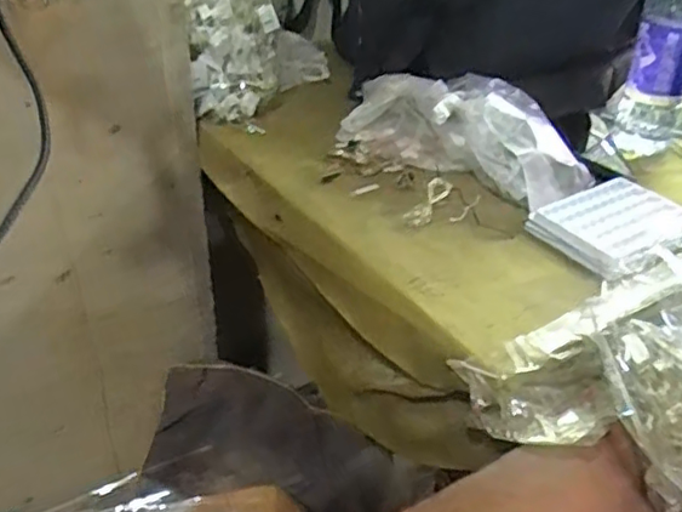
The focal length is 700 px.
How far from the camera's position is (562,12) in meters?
0.757

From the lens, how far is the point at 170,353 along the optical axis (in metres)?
0.933

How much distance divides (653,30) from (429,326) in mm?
462

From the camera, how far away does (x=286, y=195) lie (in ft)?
2.214

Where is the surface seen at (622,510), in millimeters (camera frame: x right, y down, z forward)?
(175, 158, 435)

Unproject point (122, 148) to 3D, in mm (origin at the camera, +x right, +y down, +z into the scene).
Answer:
(-235, -115, 756)

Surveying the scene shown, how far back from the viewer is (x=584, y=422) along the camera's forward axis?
0.485m

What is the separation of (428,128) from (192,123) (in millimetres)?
271

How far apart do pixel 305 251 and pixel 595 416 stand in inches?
10.69

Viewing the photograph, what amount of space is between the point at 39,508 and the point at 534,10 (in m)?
0.843

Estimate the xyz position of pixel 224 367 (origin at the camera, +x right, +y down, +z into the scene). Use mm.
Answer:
(-157, 150, 947)

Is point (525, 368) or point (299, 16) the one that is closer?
point (525, 368)

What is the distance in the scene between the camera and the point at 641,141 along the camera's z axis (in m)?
0.806

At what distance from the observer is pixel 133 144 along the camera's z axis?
2.498 ft

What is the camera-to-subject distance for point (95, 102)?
72.1cm

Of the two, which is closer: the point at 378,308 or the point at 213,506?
the point at 378,308

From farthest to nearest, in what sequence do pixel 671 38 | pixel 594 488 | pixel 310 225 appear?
pixel 671 38 > pixel 310 225 > pixel 594 488

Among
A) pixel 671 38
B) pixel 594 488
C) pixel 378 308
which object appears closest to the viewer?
pixel 594 488

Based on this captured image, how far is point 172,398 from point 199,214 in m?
0.262

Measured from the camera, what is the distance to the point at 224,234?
110.6cm

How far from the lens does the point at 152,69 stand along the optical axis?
775 millimetres

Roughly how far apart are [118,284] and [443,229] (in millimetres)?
412
